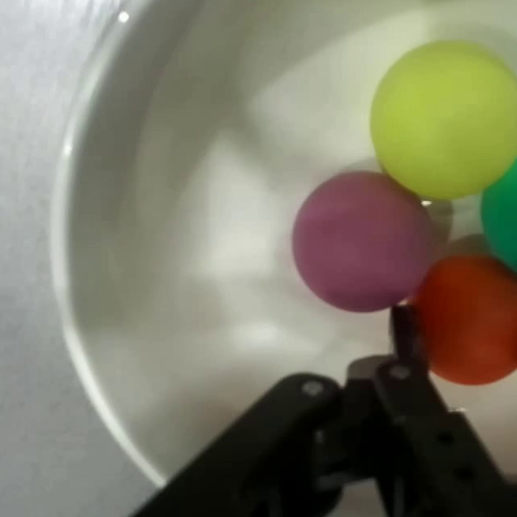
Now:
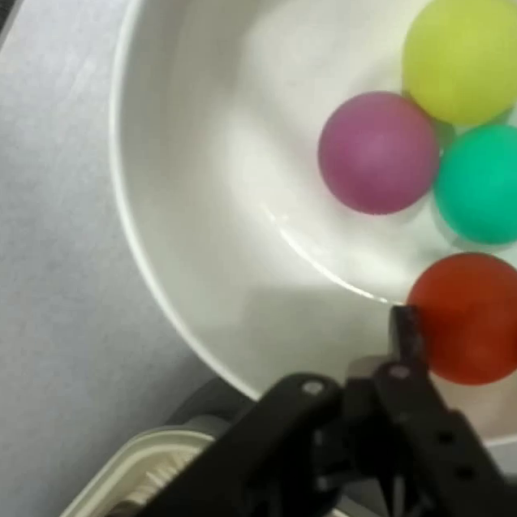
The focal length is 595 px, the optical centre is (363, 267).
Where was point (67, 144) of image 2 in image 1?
[38, 286]
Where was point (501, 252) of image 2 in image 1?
out of view
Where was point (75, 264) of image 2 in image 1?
[75, 402]
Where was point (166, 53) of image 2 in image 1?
[111, 221]
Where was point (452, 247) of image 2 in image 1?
hidden
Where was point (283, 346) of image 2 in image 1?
hidden
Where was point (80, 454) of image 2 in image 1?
out of view
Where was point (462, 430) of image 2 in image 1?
on the gripper
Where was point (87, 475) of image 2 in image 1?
out of view
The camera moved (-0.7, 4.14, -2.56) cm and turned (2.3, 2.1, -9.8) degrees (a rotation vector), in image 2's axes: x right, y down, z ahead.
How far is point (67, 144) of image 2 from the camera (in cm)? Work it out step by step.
Match in image 1: (38, 286)
Lens distortion: small
Corrected for the turn = (38, 286) rotated by (-2.3, -2.1, 9.8) degrees = (9, 252)
Parallax in y = 252 - 144 = 108 px
Pixels from centre = 252 - 267 = -15 px
Depth = (focal length × move down - pixels from centre × move ahead) / parallax = (595 × 4.14 - (-15) × (-2.56)) / 108 = (2463.3 - 38.4) / 108 = 2424.9 / 108 = 22.5 cm
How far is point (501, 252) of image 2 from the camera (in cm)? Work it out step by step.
Match in image 1: out of view, so can't triangulate
Depth ≈ 23.0 cm
